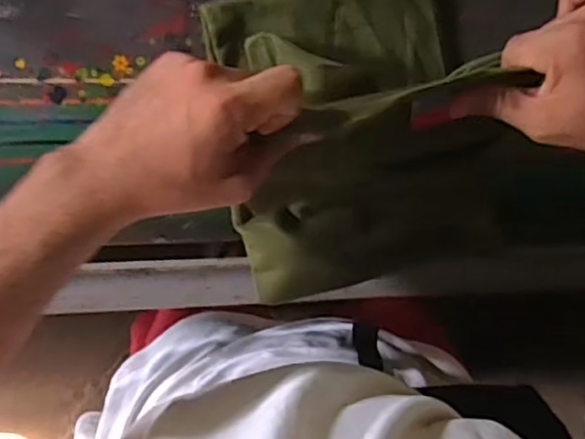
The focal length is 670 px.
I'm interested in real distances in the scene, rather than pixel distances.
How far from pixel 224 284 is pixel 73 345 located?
3.220ft

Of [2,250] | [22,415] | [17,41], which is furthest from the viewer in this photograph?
[22,415]

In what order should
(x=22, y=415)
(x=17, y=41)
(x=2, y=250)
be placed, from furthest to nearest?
(x=22, y=415)
(x=17, y=41)
(x=2, y=250)

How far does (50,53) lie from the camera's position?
1.799 ft

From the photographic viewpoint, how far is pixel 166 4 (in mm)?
552

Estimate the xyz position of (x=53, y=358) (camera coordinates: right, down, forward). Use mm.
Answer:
(-502, 293, 1429)

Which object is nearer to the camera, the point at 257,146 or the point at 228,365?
the point at 257,146

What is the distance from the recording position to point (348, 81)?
0.46 m

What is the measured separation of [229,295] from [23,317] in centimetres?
21.7

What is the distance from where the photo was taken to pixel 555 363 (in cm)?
159.5

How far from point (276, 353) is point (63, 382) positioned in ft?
3.39

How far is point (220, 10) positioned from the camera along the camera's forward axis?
544mm

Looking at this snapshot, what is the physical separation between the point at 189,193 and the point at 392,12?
284 mm

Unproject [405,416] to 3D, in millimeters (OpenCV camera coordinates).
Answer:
(70, 121, 409)

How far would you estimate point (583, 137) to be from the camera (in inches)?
15.68

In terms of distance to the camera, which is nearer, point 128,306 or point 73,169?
point 73,169

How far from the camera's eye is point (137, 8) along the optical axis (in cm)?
55.0

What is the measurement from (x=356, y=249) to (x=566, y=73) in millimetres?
228

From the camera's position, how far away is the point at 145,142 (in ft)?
1.20

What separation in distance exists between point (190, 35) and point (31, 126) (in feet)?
0.48

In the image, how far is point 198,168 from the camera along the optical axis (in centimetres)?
37.0

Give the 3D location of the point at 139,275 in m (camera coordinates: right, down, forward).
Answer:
(-0.128, 0.047, 0.568)

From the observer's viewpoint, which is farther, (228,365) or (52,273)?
(228,365)
